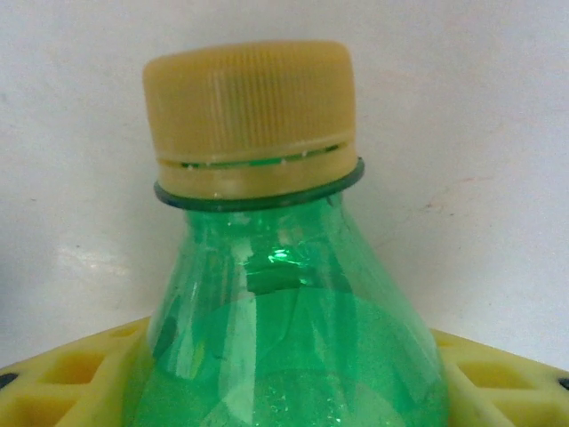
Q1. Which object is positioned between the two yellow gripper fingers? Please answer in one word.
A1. Bottle

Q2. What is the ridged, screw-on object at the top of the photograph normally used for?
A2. It is normally used to seal a container so that its contents do not spill.

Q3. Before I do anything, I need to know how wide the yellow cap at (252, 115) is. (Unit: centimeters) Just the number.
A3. 3.3

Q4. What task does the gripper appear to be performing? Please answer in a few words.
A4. Grasping a green bottle

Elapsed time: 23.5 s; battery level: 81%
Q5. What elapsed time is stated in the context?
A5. The stated elapsed time is 23.5 s.

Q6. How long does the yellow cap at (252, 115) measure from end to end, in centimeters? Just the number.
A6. 4.8

